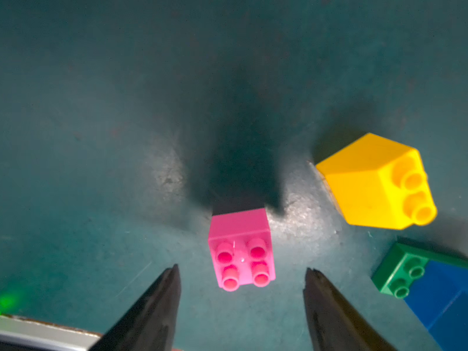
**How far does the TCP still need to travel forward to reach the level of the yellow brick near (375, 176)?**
0.8 cm

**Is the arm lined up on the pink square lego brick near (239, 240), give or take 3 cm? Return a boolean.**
true

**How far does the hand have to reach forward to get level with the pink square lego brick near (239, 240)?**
1.0 cm

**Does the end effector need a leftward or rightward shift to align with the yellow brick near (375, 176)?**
right

